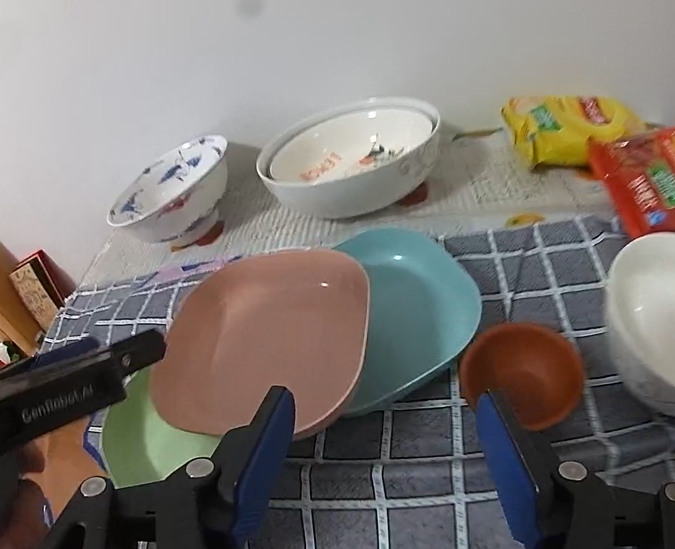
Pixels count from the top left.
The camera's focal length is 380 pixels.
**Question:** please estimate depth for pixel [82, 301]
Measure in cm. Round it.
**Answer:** 45 centimetres

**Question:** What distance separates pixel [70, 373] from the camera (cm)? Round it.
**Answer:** 12 centimetres

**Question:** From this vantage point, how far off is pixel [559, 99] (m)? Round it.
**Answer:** 0.34 metres

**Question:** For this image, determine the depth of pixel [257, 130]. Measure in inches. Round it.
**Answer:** 19 inches

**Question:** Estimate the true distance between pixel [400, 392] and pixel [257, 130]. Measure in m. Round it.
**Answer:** 0.41 metres

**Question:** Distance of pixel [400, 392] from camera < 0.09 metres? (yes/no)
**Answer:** no

